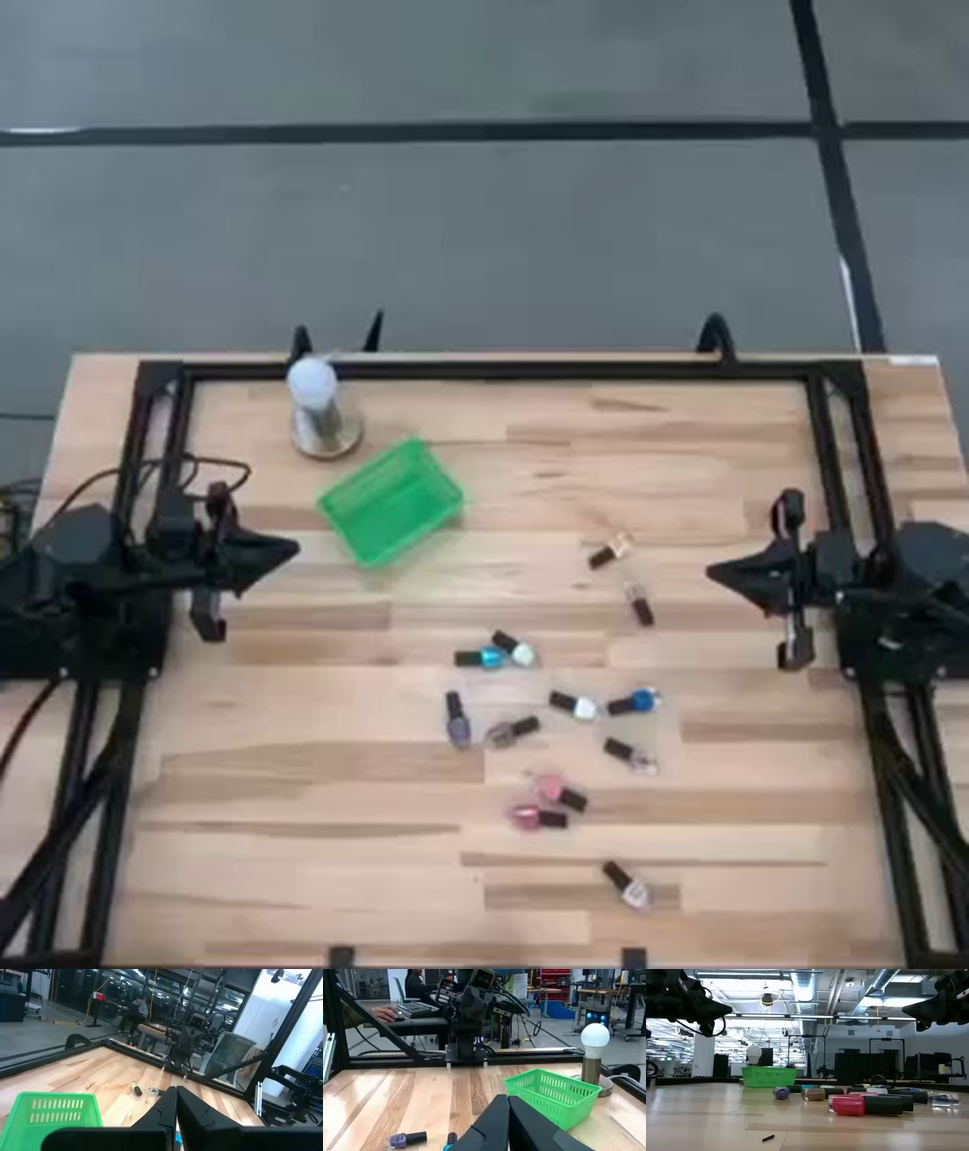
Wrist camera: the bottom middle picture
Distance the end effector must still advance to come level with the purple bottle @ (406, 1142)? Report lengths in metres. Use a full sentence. The remaining forward travel before the fingers are even with the purple bottle @ (406, 1142) is 0.233m.
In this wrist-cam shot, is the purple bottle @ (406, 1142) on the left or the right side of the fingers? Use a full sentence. From the hand's current position, the purple bottle @ (406, 1142) is to the left.
